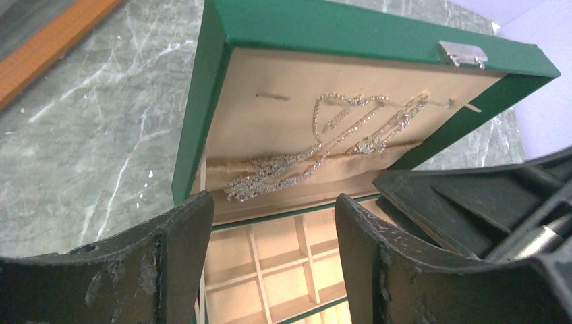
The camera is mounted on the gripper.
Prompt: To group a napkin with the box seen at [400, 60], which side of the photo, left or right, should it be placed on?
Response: Right.

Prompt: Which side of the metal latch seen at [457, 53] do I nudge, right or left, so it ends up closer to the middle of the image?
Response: Right.

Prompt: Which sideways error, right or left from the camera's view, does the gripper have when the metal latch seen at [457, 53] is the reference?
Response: Left.

